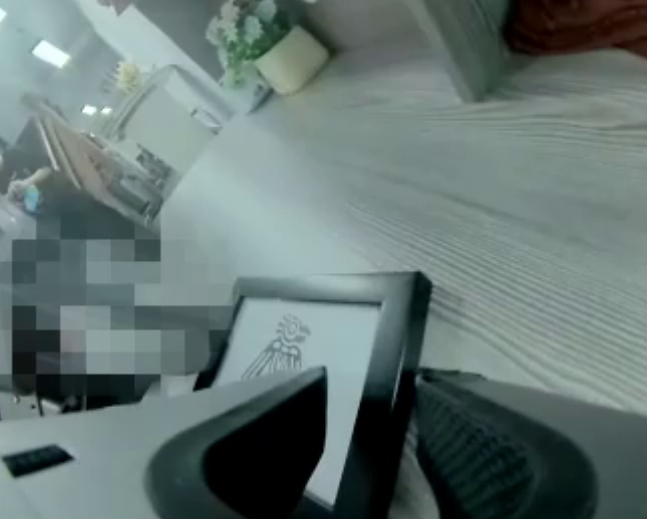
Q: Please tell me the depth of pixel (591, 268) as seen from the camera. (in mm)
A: 84 mm.
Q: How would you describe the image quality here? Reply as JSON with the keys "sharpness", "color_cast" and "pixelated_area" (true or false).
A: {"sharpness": "somewhat soft", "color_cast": "cool, greenish-blue", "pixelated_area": true}
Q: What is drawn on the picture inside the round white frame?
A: The frame is actually black and rectangular, and the picture in it looks like a line drawing of a bird.
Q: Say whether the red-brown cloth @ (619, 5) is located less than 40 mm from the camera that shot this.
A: No.
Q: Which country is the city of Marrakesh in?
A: Marrakesh is in Morocco.
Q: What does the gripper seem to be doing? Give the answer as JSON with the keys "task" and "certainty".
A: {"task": "picking up or placing a framed picture on a wood-grain surface", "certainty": "medium"}
